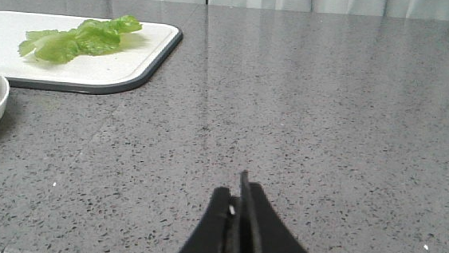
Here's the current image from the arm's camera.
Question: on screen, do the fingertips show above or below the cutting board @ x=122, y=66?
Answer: below

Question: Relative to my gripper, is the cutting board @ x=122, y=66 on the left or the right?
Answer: left

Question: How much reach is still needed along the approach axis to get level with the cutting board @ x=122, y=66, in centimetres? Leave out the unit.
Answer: 31

